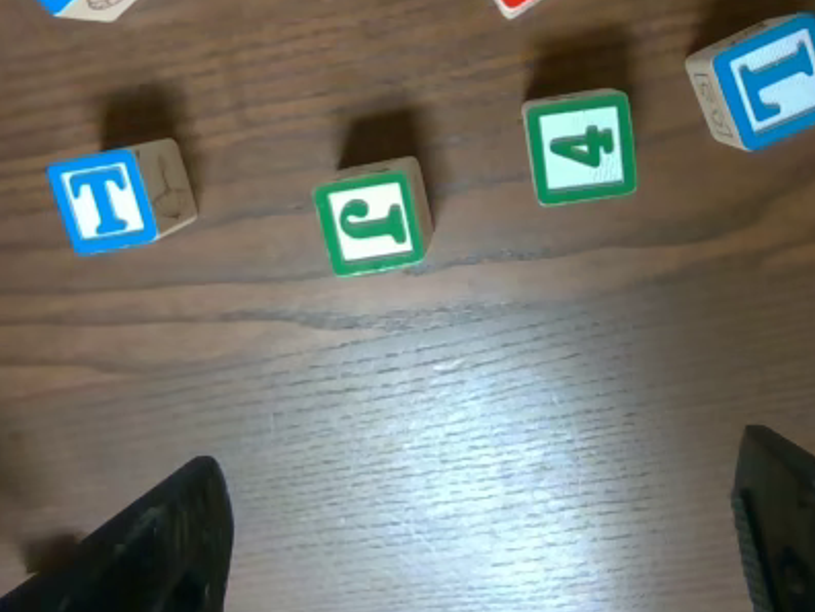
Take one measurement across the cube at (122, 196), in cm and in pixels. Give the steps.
Real span ≈ 3.0 cm
Edge pixels: (112, 150), (134, 244)
Span in pixels = √((134 - 112)² + (244 - 150)²) = 97 px
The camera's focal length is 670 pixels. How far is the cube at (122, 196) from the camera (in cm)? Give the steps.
Depth = focal length · real span / span in pixels = 670 · 3.0 / 97 = 20.7 cm
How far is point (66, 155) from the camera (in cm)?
23.7
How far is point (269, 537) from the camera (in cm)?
27.6
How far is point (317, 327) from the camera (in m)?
0.249
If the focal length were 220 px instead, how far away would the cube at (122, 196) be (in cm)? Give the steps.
Depth = focal length · real span / span in pixels = 220 · 3.0 / 97 = 6.8 cm
